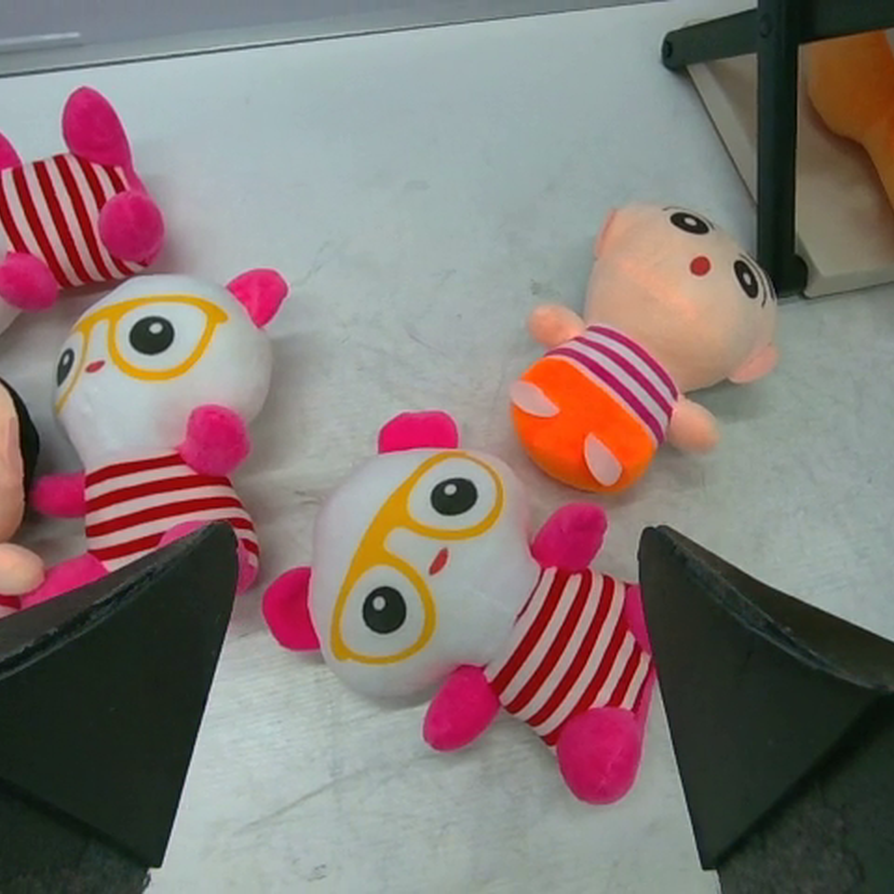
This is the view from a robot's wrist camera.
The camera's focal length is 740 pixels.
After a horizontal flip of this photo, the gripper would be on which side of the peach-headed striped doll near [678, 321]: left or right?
right

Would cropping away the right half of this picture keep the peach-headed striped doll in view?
no

